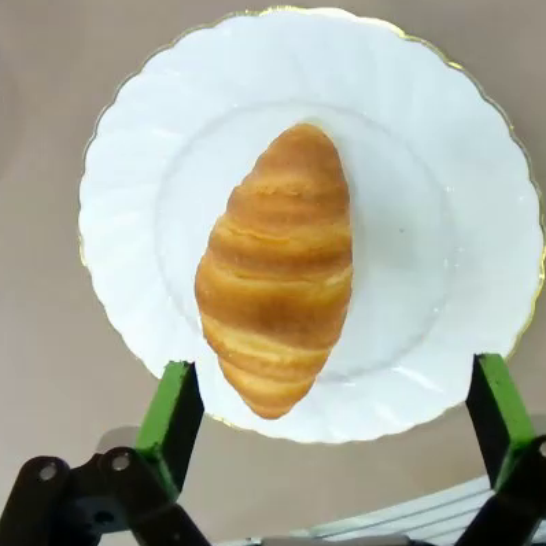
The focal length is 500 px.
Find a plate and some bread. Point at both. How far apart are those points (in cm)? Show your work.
Plate: at (449, 240), depth ≈ 21.1 cm
Bread: at (277, 265), depth ≈ 19.2 cm
Gap in the image plane ≈ 7.4 cm
Depth gap = 21.1 - 19.2 = 1.9 cm
Distance = √(gap in the image plane² + depth gap²) = √(7.4² + 1.9²) = 7.6 cm
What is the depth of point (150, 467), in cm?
9.4
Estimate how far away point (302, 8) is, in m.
0.177
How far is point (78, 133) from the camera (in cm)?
22.9
